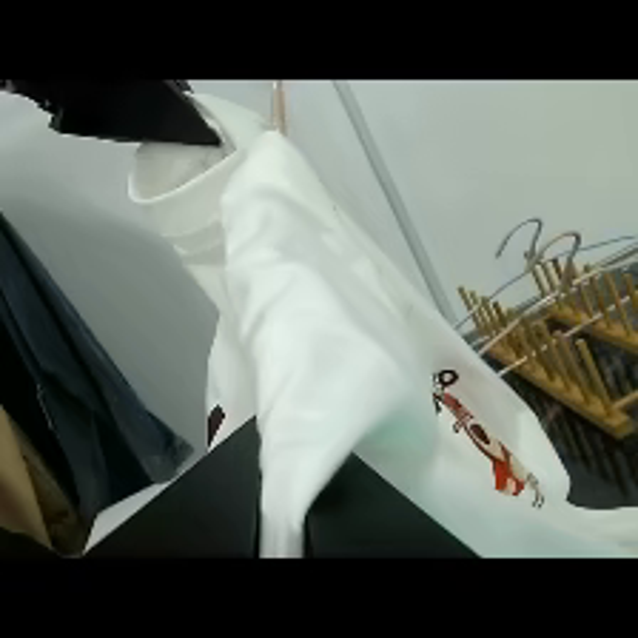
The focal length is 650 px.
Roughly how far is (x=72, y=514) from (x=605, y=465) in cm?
120.3

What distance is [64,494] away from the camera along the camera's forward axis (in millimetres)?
1509

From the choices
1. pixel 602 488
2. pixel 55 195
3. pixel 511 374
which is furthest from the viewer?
pixel 55 195

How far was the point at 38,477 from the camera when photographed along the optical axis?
1.515 metres

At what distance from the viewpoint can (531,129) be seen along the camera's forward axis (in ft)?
3.400

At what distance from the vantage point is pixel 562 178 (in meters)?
1.053

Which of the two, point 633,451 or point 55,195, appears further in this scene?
point 55,195

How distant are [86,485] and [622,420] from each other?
114.4cm

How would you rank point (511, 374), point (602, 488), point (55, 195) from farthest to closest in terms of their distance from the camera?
1. point (55, 195)
2. point (511, 374)
3. point (602, 488)

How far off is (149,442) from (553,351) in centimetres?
80.8

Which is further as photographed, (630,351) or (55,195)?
(55,195)

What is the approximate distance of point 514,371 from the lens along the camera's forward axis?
0.840m

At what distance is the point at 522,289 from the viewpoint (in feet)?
3.591

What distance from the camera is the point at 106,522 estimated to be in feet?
3.727

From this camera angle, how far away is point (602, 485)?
58.2cm

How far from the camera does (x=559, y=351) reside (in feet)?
2.460

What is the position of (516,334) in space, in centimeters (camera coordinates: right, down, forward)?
(31.4, -2.5, 85.1)

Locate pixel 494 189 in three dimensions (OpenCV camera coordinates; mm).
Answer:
(359, -271, 1076)

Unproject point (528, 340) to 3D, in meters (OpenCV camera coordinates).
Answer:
(0.318, -0.017, 0.824)

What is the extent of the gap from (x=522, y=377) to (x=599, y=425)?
169mm

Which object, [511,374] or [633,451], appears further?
[511,374]

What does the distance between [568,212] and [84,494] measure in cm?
113.2

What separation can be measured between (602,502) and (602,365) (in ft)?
0.808
